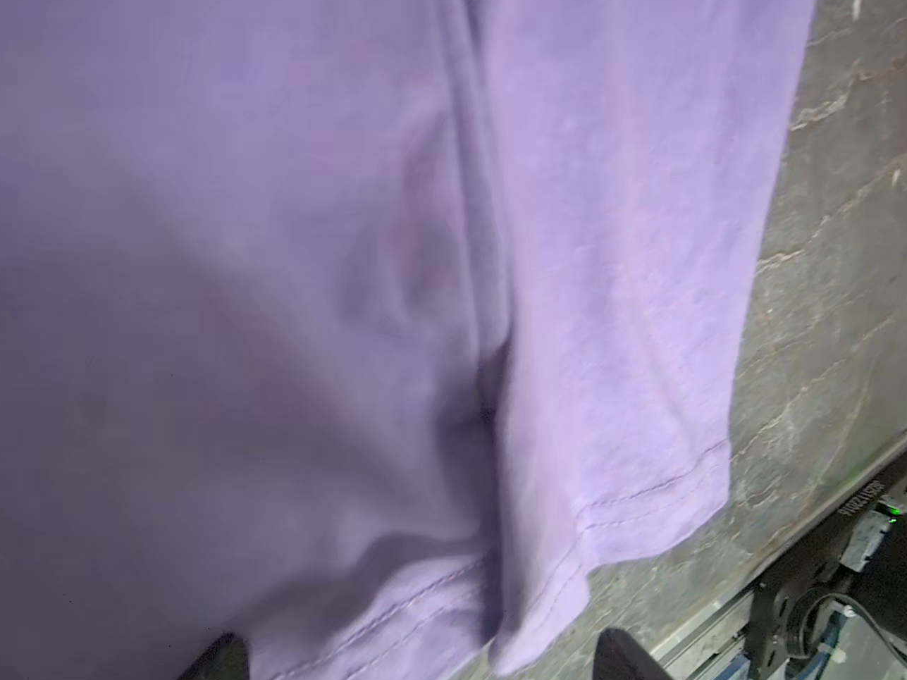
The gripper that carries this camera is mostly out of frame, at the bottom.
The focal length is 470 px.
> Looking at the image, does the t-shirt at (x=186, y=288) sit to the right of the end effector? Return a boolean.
False
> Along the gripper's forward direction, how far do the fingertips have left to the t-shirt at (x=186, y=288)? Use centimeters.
About 1.3 cm.
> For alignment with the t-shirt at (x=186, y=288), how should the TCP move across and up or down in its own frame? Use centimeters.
Left 3.6 cm, up 6.8 cm.
